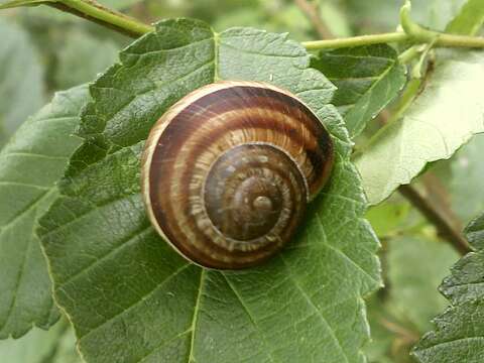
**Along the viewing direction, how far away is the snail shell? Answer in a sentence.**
Along the camera's viewing axis, the snail shell is 0.141 meters out.

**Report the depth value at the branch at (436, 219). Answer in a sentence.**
The branch at (436, 219) lies at roughly 0.193 meters from the camera.

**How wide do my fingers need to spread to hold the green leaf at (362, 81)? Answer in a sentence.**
The span of the green leaf at (362, 81) from edge to edge is 0.013 meters.

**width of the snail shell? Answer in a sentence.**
For the snail shell, the width is 0.024 meters.

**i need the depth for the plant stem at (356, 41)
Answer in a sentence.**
Measured from the camera, the plant stem at (356, 41) is 0.160 meters away.

